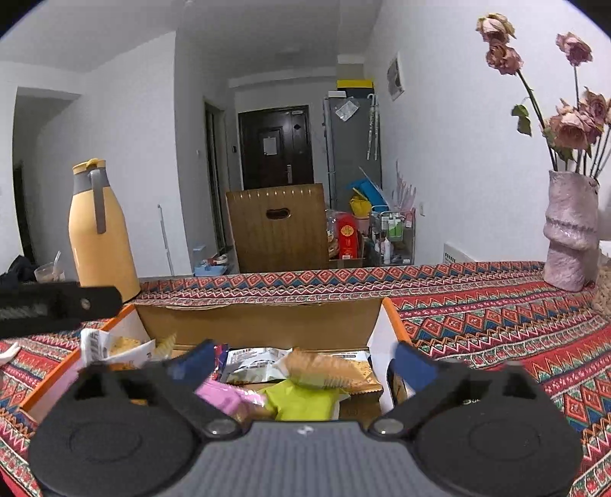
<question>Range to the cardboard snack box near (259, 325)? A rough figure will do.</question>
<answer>32 cm</answer>
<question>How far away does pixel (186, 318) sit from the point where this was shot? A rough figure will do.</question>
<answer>33 cm</answer>
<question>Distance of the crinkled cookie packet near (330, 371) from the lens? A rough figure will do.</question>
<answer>23 cm</answer>
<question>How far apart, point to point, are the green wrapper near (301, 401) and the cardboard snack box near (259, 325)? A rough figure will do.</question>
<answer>15 cm</answer>
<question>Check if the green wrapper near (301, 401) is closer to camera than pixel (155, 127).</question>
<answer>Yes</answer>
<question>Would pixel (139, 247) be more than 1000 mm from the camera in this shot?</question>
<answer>Yes</answer>
